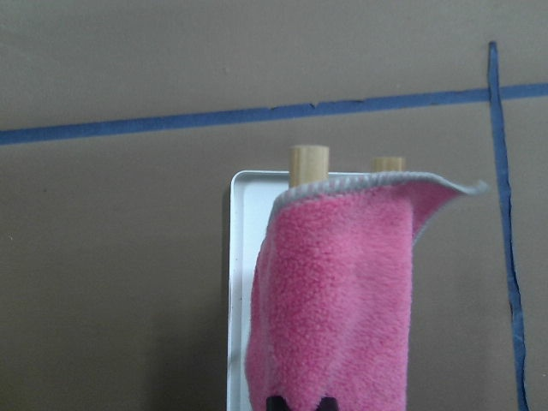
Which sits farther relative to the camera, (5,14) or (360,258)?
(5,14)

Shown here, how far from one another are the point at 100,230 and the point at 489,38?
316 millimetres

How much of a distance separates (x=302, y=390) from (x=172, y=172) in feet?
0.610

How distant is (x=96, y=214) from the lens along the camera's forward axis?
0.279 meters

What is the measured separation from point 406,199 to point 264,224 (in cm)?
13.6

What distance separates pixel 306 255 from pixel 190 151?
0.164m

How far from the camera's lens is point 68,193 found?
0.279 m

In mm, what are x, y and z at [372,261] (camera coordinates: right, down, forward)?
(39, 21, 159)

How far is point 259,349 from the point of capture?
15.5 cm

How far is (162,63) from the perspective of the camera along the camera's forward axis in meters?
0.283

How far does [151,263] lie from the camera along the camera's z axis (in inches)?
11.06

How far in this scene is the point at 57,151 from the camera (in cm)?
27.9

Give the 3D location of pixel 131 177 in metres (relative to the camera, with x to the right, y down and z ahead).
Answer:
(-0.101, -0.021, 0.281)

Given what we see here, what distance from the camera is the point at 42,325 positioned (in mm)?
276

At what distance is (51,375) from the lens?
27.6cm

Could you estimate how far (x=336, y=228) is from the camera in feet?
0.501

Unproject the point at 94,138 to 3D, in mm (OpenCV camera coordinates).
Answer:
(-126, -49, 280)

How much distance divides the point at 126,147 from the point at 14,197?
0.278ft

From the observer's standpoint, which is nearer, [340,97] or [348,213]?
[348,213]

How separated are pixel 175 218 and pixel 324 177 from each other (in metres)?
0.145

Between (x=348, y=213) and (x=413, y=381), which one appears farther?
(x=413, y=381)
